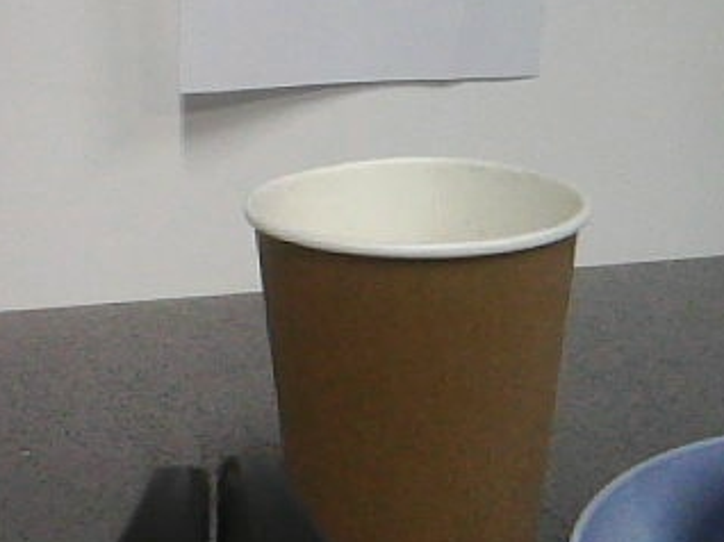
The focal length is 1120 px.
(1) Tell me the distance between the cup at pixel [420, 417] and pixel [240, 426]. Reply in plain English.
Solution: It comes to 20.3 cm.
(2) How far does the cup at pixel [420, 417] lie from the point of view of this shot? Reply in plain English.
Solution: It's 27.0 cm away.
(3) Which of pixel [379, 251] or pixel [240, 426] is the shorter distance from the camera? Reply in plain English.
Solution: The nearer one is pixel [379, 251].
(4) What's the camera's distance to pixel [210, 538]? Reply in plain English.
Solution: 10.7 cm or so.
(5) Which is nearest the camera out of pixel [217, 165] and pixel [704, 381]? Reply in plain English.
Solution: The closer one is pixel [704, 381].
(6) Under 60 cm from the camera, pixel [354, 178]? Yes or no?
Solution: Yes.
